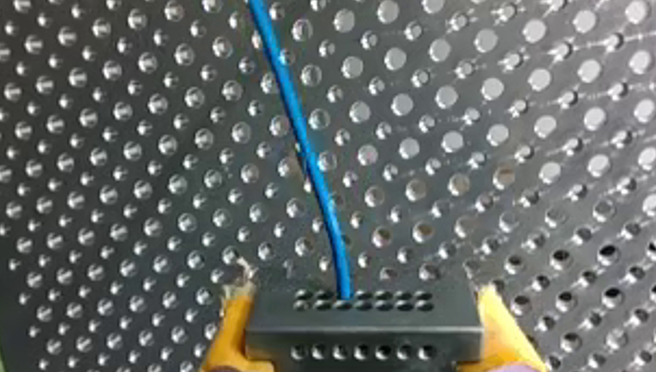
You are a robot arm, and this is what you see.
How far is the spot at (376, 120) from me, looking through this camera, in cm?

30.1 cm

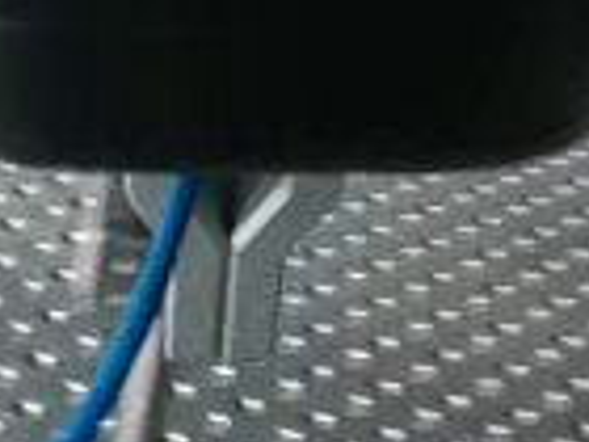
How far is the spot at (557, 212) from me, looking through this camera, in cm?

48.2 cm

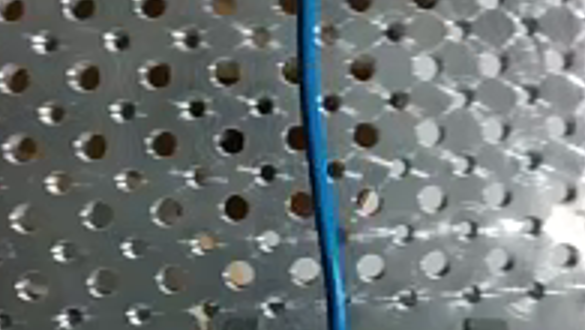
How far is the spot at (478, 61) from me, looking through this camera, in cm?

27.2 cm

